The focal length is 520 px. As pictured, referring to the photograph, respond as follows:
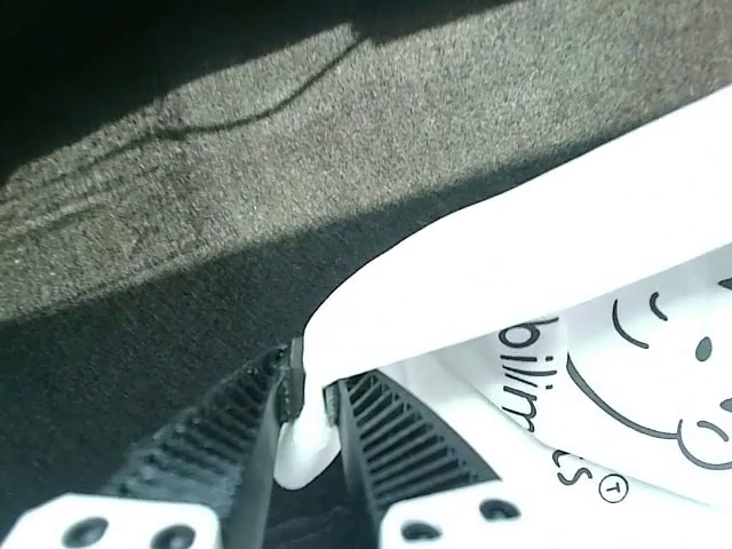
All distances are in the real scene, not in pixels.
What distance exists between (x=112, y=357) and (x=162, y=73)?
128 millimetres

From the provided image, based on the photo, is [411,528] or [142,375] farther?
[142,375]

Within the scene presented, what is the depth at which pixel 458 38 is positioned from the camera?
19.9 centimetres

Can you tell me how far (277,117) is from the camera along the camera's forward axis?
0.216 m

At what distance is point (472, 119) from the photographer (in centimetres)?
19.8

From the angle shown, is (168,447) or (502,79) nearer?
(168,447)

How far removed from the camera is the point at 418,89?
20.1cm

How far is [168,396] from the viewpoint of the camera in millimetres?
233

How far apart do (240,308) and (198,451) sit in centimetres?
13.8

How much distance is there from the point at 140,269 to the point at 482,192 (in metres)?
0.151

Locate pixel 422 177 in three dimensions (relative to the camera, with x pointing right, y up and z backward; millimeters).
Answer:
(27, 35, -205)

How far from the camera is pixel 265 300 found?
8.72 inches

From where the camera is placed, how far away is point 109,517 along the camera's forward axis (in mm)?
71

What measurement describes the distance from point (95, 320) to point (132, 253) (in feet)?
0.119

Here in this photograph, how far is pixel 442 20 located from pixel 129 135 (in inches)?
5.57

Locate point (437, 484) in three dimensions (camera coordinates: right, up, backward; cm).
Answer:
(1.3, -3.4, -8.2)

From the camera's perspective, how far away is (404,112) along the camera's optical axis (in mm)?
203

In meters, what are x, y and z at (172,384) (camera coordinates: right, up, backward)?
(-0.080, -0.053, -0.232)

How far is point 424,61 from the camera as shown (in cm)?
20.1

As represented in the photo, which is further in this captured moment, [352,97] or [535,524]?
[352,97]
